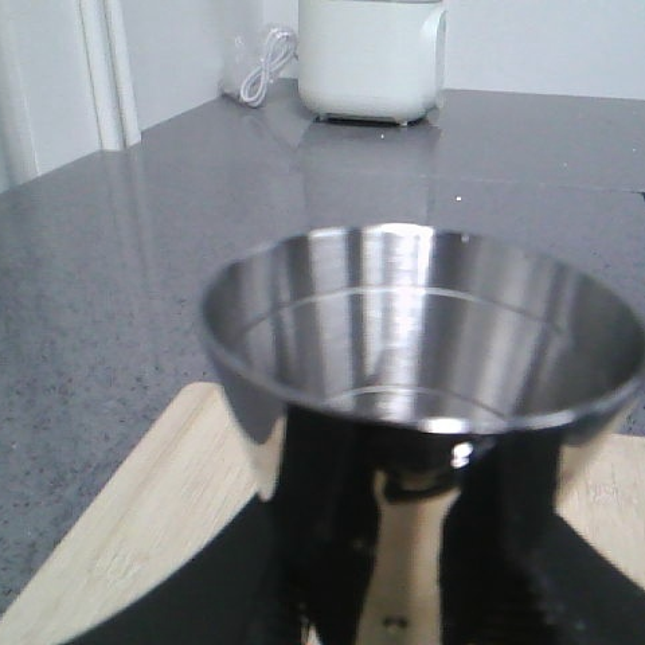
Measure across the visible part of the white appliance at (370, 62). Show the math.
Real size ~ 19.9 cm
Edge pixels: (298, 62), (442, 62)
Size in pixels = 442 - 298 = 144 px
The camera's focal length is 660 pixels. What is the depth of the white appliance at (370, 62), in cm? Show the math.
Distance = focal length * real size / size in pixels = 660 * 19.9 / 144 = 91.2 cm
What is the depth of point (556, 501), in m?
0.077
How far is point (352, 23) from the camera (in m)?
0.866
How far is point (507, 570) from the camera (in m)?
0.074
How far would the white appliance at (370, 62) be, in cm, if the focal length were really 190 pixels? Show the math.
Distance = focal length * real size / size in pixels = 190 * 19.9 / 144 = 26.3 cm
